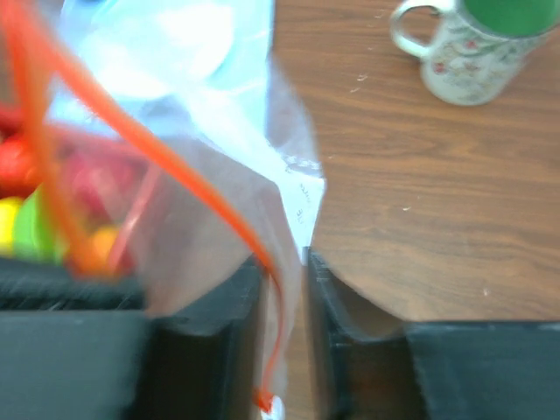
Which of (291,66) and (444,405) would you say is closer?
(444,405)

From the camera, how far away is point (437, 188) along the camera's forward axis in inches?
15.52

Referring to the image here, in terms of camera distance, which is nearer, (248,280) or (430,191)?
(248,280)

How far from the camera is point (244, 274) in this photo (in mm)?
111

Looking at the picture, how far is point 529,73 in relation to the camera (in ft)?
1.41

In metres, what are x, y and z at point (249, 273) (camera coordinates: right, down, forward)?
(-0.012, 0.019, 0.113)

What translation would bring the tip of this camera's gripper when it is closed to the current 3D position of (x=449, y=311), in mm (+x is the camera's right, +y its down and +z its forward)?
(171, 82, 207)

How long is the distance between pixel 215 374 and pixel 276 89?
0.43 m

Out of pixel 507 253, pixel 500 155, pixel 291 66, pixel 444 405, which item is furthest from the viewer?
pixel 291 66

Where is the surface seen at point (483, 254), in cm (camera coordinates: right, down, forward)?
(21.3, 4.2, 37.0)

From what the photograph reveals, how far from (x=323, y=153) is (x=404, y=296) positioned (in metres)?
0.19

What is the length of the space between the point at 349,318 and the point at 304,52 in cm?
45.2

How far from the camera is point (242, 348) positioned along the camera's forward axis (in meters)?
0.09

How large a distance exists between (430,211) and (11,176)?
1.538 feet

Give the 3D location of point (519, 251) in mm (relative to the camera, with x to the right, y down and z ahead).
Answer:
(251, 39, 368)

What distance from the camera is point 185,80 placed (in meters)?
0.45

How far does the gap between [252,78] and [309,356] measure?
0.34 meters

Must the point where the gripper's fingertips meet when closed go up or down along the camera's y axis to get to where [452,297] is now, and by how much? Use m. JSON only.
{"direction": "down", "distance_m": 0.069}

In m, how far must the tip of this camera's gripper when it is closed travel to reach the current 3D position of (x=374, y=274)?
0.25

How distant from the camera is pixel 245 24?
1.546ft

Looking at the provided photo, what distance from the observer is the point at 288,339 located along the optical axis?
35.8 centimetres

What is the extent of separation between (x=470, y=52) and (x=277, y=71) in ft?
0.74

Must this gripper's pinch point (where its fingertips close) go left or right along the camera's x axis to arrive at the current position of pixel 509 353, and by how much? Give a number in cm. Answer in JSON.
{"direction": "right", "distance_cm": 2.2}

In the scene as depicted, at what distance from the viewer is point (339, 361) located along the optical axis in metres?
0.06

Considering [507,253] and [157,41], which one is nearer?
[507,253]

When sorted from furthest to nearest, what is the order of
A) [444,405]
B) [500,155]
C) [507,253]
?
1. [500,155]
2. [507,253]
3. [444,405]

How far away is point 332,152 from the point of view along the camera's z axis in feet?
1.36
